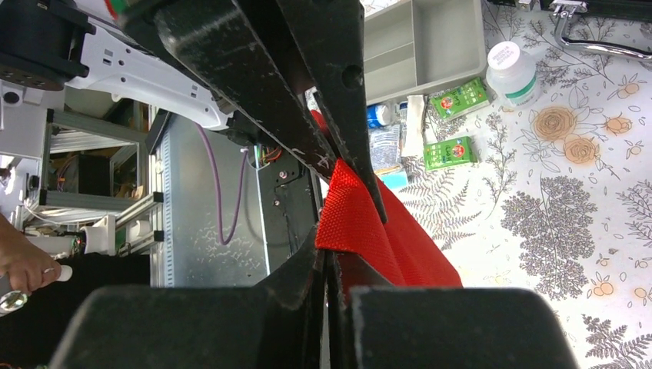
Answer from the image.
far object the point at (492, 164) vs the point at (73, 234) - The point at (73, 234)
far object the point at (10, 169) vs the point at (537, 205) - The point at (10, 169)
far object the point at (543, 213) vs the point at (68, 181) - The point at (68, 181)
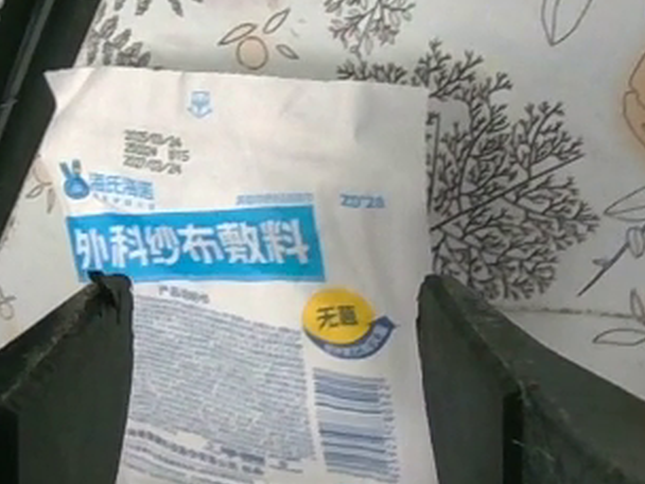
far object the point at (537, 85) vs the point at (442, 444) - The point at (537, 85)
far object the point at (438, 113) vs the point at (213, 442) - The point at (213, 442)
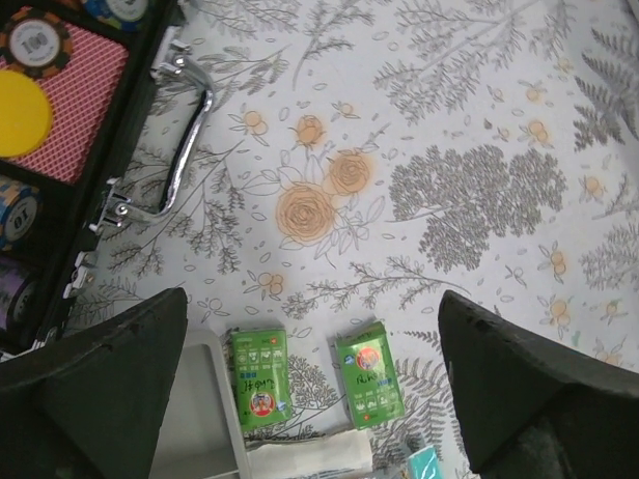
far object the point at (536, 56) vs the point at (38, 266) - The point at (536, 56)
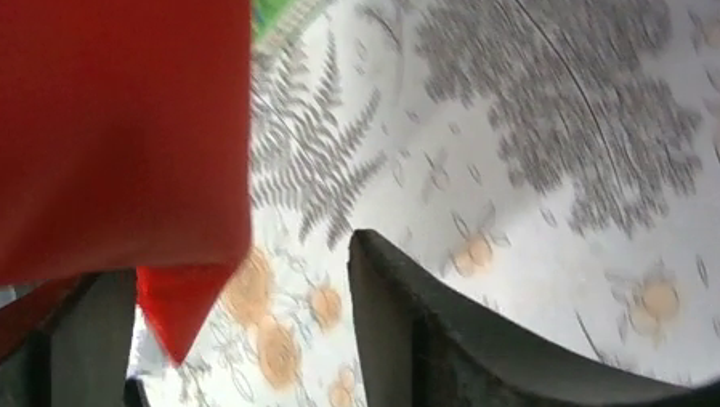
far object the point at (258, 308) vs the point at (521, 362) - The point at (258, 308)
